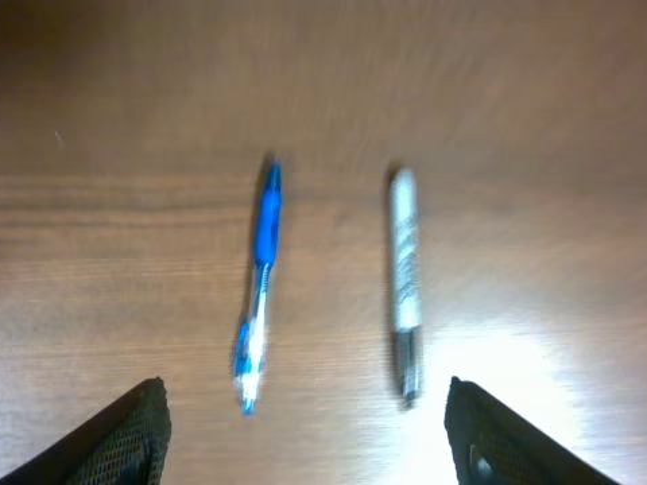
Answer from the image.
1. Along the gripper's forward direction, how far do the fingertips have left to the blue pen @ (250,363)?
~12.7 centimetres.
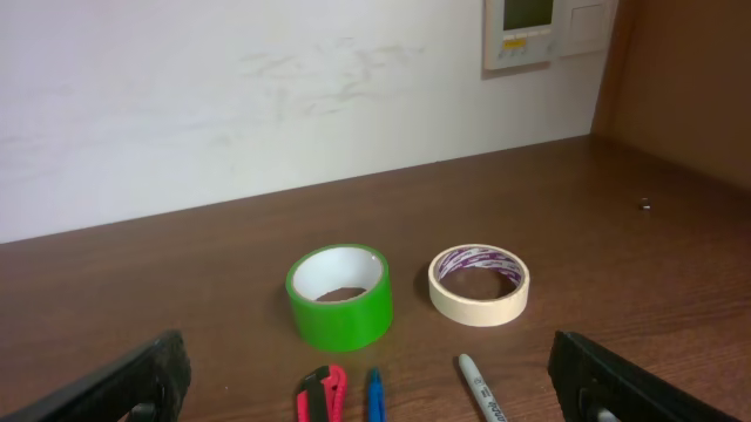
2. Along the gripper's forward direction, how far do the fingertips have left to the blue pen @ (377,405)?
~11.2 centimetres.
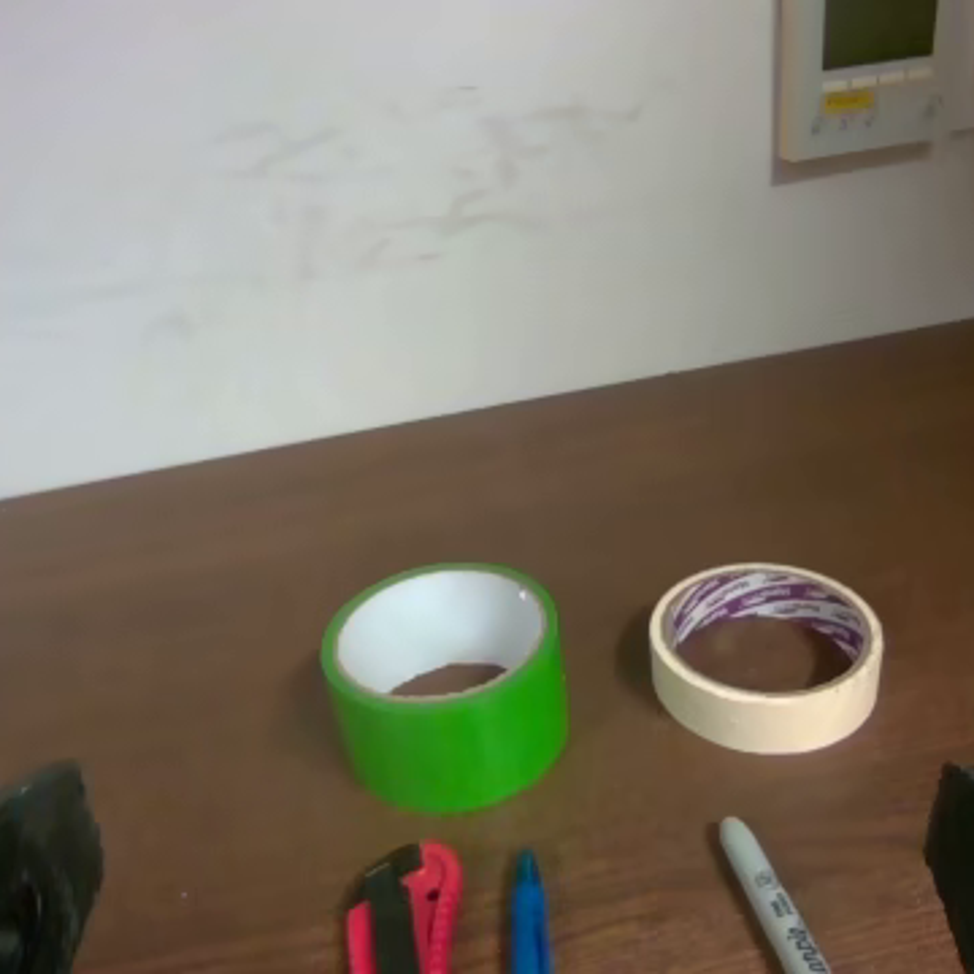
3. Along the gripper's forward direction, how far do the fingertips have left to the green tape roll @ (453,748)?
~16.7 centimetres.
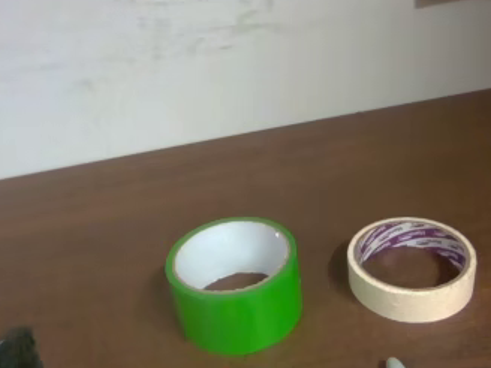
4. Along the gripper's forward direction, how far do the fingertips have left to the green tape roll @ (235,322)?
~16.7 centimetres.
